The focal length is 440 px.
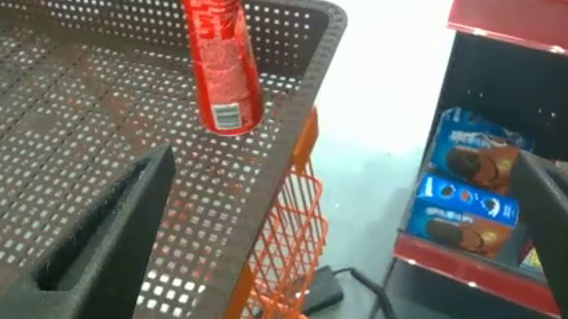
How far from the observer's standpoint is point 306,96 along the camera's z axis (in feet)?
1.159

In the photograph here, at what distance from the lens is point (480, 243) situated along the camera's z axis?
1.970 feet

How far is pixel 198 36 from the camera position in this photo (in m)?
0.333

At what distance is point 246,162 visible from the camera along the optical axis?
41.1 cm

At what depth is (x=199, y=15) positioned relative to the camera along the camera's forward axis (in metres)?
0.318

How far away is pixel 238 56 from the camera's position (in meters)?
0.353

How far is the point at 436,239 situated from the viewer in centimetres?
63.2

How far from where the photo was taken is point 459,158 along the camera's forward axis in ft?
2.074
